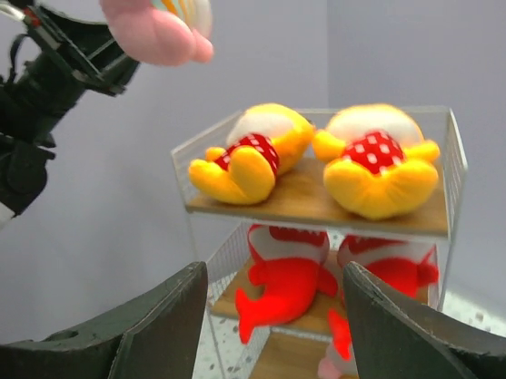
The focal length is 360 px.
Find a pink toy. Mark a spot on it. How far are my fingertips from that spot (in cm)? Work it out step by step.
Where the fingertips would meet: at (272, 266), depth ≈ 14.9 cm
Pink toy: at (153, 35), depth ≈ 30.0 cm
Ahead = object depth - fingertip depth = 30.0 - 14.9 = 15.1 cm
Right of the fingertips ≈ -10.3 cm
Down from the fingertips ≈ -17.7 cm
Distance = sqrt(ahead^2 + right^2 + down^2) = sqrt(15.1^2 + (-10.3)^2 + (-17.7)^2) = 25.4 cm
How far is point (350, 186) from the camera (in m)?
0.321
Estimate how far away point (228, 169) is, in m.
0.388
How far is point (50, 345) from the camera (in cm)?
6.1
